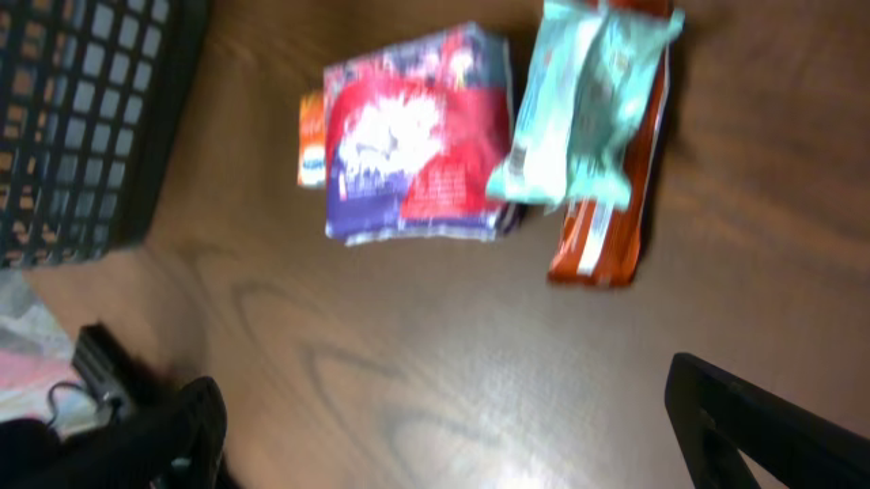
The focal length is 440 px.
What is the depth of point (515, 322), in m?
0.29
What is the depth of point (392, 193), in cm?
28.0
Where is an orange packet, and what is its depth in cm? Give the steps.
Position in the image: (313, 124)
Endpoints: (311, 93), (311, 186)
Span in the image = 186 - 93 = 93 px
Real span: about 7.5 cm
Distance = focal length * real span / span in the image = 440 * 7.5 / 93 = 35.5 cm
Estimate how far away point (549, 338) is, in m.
0.28
